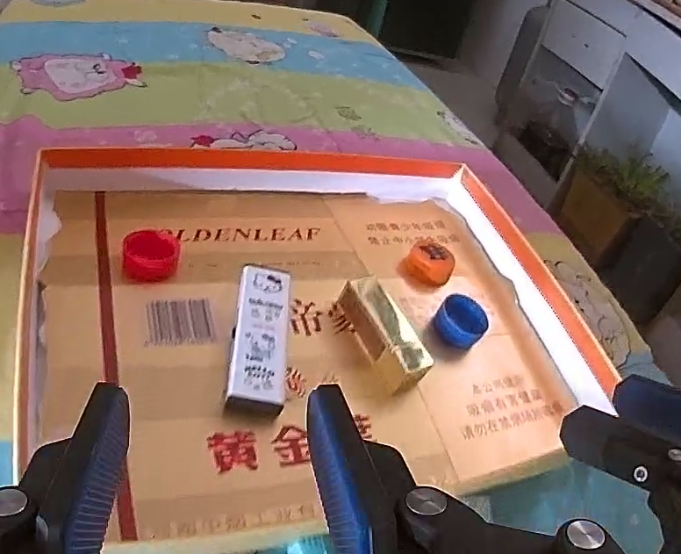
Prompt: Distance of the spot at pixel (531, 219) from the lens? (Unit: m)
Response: 0.45

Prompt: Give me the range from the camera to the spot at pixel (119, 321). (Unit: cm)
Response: 24

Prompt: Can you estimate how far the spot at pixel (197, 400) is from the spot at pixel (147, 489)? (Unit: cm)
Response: 5

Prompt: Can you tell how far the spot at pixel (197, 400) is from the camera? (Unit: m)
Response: 0.23

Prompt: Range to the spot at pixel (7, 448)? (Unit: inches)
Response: 7

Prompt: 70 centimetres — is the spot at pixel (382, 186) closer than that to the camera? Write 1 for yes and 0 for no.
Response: 1

